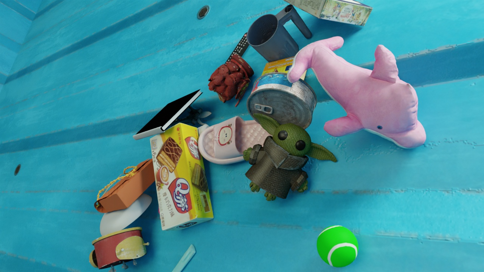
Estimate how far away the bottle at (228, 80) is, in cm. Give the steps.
Edge pixels: (250, 66), (219, 99)
Real size ≈ 11.1 cm
Size in the image = √((250 − 219)² + (99 − 66)²) = 45 px
Focal length ≈ 350 px
Distance = focal length × real size ÷ size in the image = 350 × 11.1 ÷ 45 = 86.3 cm
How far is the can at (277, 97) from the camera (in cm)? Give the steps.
Edge pixels: (246, 100), (316, 100)
Real size ≈ 13.6 cm
Size in the image = 316 − 246 = 70 px
Distance = focal length × real size ÷ size in the image = 350 × 13.6 ÷ 70 = 68.0 cm
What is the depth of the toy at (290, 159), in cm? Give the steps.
Edge pixels: (243, 157), (336, 158)
Real size ≈ 17.8 cm
Size in the image = √((336 − 243)² + (158 − 157)²) = 93 px
Distance = focal length × real size ÷ size in the image = 350 × 17.8 ÷ 93 = 67.0 cm
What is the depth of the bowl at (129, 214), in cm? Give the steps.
Edge pixels: (99, 228), (151, 201)
Real size ≈ 14.9 cm
Size in the image = √((151 − 99)² + (228 − 201)²) = 59 px
Distance = focal length × real size ÷ size in the image = 350 × 14.9 ÷ 59 = 88.4 cm
